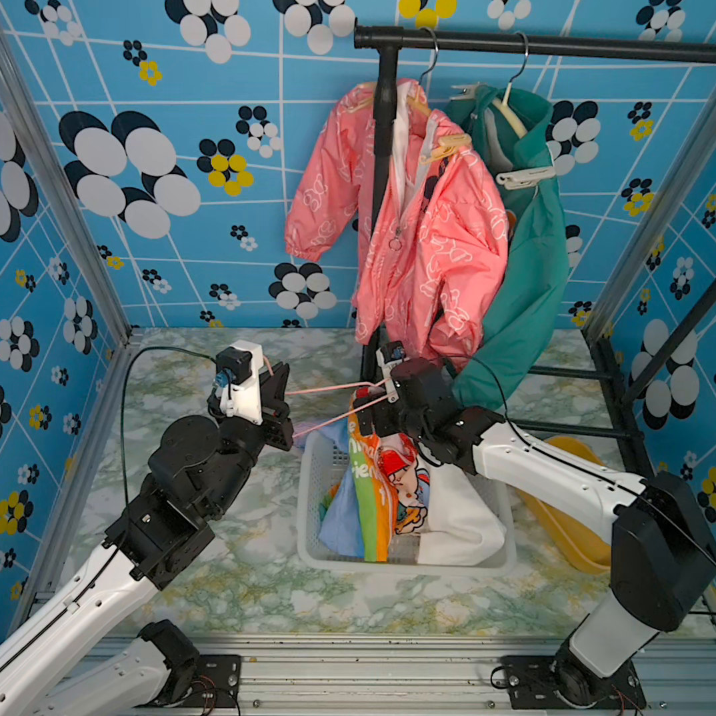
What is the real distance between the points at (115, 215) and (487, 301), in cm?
78.4
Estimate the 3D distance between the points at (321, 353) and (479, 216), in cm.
61.4
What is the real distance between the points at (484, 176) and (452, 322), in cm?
18.7
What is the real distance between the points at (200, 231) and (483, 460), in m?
0.769
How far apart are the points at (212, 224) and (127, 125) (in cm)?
23.6
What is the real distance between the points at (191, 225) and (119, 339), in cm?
39.5
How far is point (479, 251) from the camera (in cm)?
64.3
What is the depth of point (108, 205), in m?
1.002
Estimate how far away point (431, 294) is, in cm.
72.0
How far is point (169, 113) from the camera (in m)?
0.876
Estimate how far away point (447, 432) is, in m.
0.633
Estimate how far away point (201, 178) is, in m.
0.967
